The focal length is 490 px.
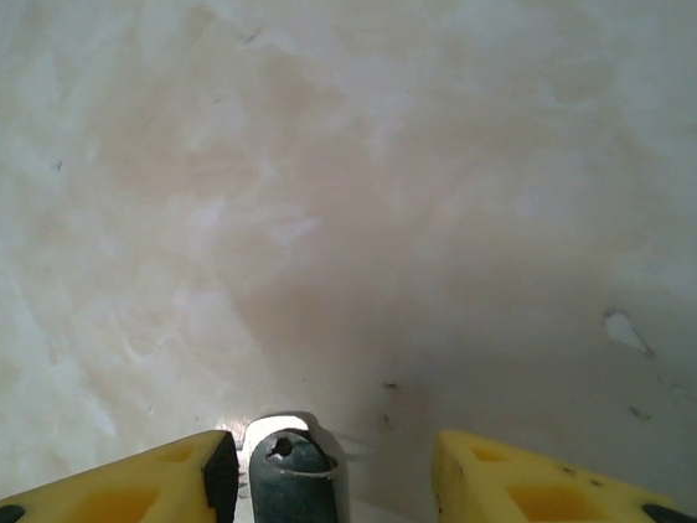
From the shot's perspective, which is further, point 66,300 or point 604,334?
point 66,300

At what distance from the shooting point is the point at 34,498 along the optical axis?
0.064 m

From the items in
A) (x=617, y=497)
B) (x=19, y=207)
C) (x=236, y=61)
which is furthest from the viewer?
(x=19, y=207)

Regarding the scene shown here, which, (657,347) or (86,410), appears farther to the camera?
(86,410)

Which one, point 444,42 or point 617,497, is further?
point 444,42

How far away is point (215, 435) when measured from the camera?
0.085 metres

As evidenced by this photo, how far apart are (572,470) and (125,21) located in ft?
0.602

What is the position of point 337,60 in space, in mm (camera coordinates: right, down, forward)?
(-3, -55, 134)

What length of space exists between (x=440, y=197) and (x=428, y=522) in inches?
2.95

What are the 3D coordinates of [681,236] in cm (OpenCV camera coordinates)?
(6.8, -0.5, 10.1)

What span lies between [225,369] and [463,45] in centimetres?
10.5

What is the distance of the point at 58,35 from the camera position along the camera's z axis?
0.177 m

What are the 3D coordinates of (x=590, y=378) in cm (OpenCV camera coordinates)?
(5.0, 2.4, 10.2)

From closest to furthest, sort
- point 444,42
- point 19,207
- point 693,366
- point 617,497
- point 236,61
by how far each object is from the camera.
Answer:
point 617,497 → point 693,366 → point 444,42 → point 236,61 → point 19,207

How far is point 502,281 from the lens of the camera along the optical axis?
4.38 inches

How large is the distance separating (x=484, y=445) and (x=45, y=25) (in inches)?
8.17

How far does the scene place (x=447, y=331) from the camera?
11.4 cm

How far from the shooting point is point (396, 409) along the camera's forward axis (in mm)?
115

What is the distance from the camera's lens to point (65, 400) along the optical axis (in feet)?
0.493

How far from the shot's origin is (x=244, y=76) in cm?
14.4

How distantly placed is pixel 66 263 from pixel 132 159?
1.64 inches

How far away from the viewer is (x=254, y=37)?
5.71 inches

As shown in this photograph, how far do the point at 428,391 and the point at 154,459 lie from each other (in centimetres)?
6.2
